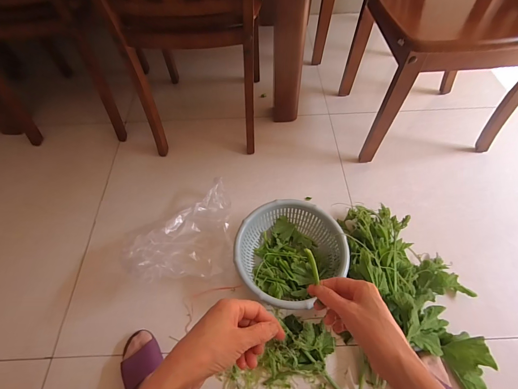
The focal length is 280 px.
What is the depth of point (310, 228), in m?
0.700
